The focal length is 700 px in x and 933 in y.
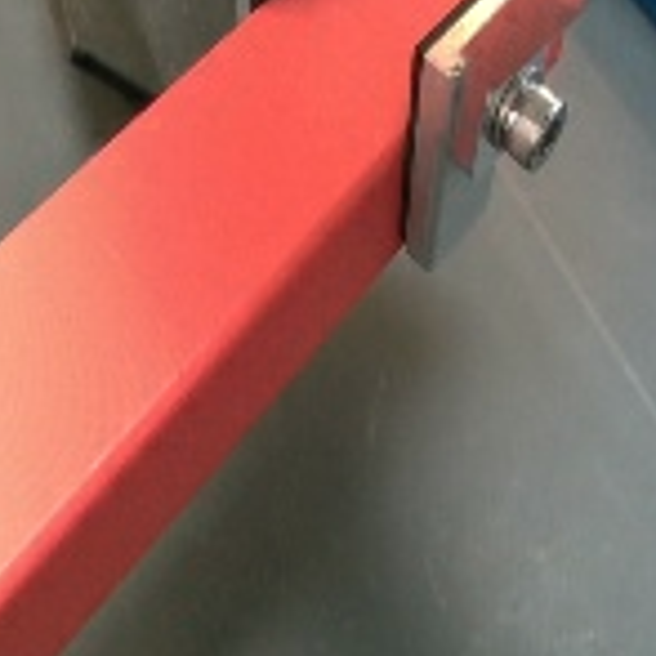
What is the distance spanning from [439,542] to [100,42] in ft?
0.544

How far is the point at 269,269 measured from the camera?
0.121 metres

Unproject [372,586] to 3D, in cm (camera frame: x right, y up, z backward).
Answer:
(1.2, -5.0, -18.4)

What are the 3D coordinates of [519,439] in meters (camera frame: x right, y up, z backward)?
(0.054, -0.024, -0.199)

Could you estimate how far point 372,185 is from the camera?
131 mm

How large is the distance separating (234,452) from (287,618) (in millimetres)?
39

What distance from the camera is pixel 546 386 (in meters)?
0.207

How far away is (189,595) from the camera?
0.604 feet

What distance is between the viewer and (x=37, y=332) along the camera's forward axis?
0.386 feet

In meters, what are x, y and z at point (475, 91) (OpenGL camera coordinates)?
(0.025, 0.030, -0.118)

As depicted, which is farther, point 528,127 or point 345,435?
point 345,435

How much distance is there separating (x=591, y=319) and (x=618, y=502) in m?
0.045

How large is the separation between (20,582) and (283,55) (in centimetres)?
8.6

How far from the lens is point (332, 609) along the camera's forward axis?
182 mm

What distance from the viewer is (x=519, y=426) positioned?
201 millimetres

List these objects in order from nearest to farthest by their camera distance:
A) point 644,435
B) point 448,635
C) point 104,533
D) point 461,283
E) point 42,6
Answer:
point 104,533, point 448,635, point 644,435, point 461,283, point 42,6

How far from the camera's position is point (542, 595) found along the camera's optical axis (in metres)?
0.181

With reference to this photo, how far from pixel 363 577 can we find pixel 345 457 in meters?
0.026

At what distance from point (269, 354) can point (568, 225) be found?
0.139 meters

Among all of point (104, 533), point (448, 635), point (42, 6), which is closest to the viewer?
point (104, 533)

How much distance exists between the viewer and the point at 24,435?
111 millimetres

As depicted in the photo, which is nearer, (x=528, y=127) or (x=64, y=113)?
(x=528, y=127)
